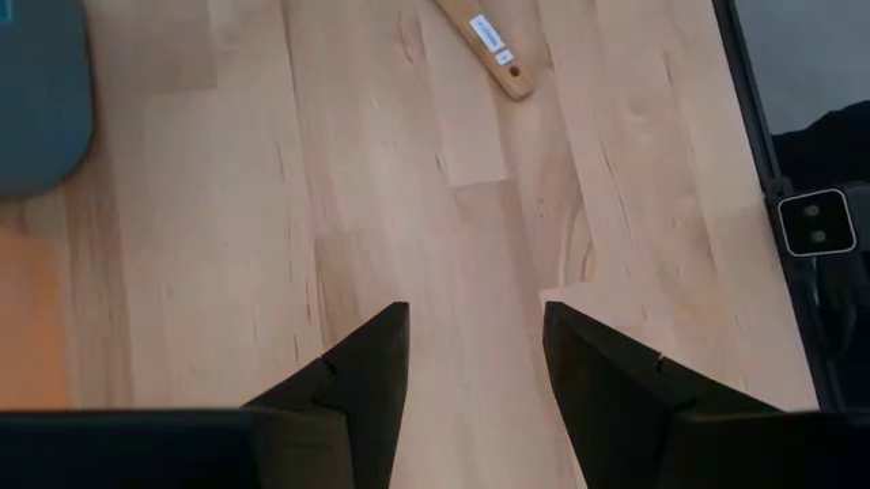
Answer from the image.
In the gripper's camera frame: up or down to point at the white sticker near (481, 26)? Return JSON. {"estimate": "up"}
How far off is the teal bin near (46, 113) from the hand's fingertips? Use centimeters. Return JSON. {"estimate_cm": 24.6}
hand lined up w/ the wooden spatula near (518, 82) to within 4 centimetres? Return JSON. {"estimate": false}
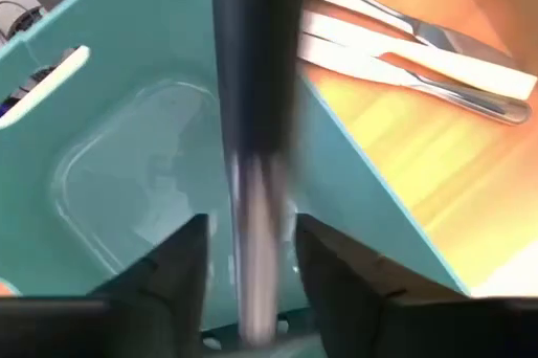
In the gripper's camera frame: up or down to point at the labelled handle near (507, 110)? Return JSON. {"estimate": "up"}
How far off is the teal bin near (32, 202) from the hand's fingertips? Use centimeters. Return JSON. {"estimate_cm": 17.9}
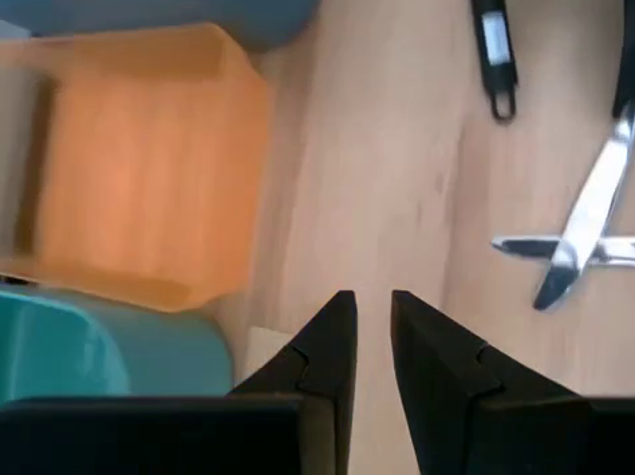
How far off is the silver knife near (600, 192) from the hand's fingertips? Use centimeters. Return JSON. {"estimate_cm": 20.5}
